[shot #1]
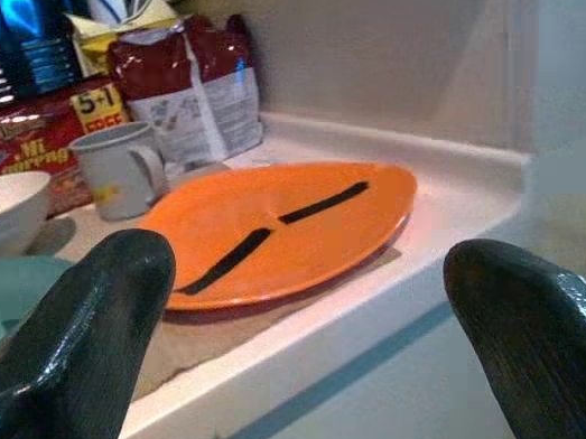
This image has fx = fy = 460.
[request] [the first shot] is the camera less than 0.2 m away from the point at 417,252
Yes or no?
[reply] no
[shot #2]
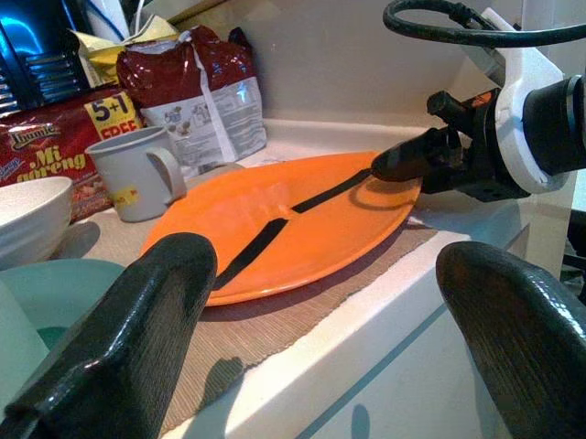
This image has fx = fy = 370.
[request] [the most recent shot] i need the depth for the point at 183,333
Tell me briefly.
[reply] I'd estimate 0.083 m.
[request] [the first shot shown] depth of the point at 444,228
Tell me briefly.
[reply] About 0.313 m.
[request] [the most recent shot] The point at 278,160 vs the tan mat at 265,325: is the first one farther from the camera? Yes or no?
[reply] yes
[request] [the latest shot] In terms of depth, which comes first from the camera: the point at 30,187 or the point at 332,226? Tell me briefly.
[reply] Closer: the point at 332,226
